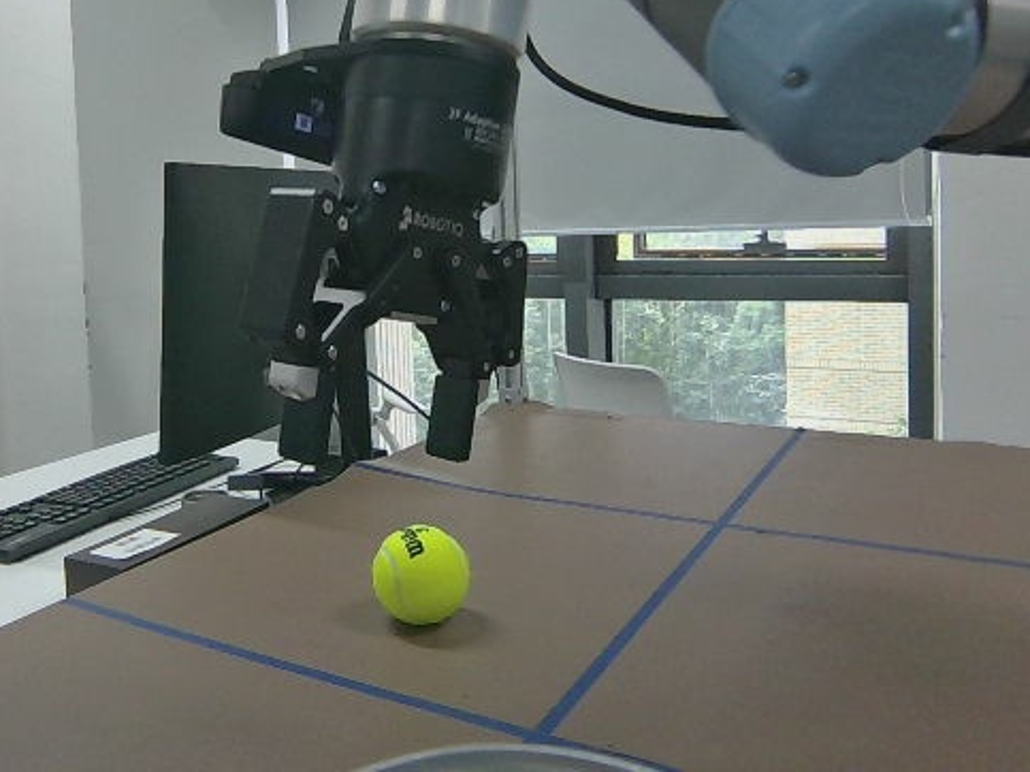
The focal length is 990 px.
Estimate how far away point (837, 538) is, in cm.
83.6
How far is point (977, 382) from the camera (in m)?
2.103
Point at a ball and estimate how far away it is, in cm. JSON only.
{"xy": [421, 570], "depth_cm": 67.6}
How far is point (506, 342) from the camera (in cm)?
45.6
